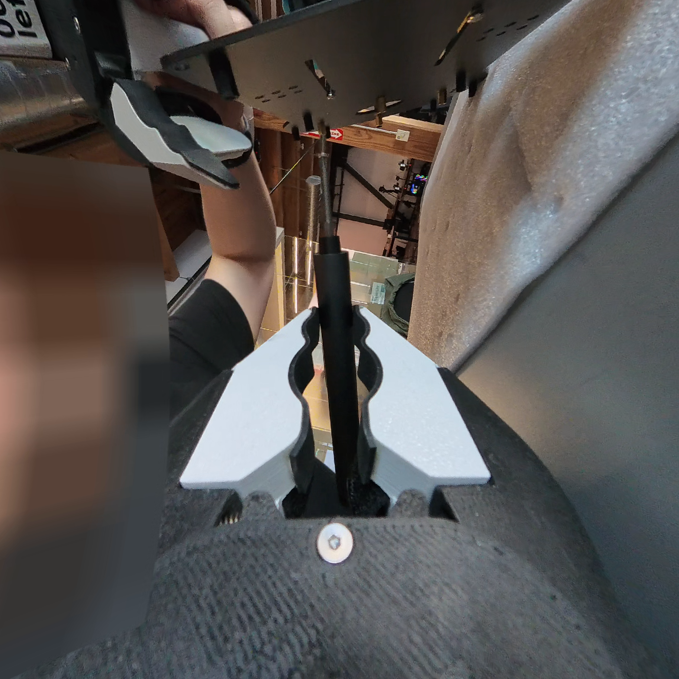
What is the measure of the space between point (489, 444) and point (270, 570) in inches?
2.09

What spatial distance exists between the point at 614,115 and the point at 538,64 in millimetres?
79

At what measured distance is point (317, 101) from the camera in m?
0.14

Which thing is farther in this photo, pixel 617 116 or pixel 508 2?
pixel 508 2

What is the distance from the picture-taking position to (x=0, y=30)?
15.3 centimetres

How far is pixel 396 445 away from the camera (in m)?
0.07

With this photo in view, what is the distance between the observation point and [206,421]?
78mm

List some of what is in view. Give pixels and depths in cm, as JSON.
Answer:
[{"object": "screwdriver", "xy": [332, 325], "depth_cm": 14.0}, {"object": "small fastener", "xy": [322, 128], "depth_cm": 18.3}]

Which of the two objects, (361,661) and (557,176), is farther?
(557,176)

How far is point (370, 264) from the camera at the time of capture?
4019 millimetres

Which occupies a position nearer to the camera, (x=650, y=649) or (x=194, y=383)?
(x=650, y=649)

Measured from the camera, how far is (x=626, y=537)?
0.169 feet

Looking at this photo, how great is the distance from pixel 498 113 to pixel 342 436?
19.3 centimetres

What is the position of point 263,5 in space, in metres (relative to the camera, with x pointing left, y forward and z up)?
(0.998, 3.867, 4.390)

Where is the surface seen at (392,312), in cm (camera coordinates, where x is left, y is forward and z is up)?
(-30.8, 173.9, 15.8)

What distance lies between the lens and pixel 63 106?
4.867 feet

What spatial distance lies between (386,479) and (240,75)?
134 millimetres

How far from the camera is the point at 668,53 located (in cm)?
6.0
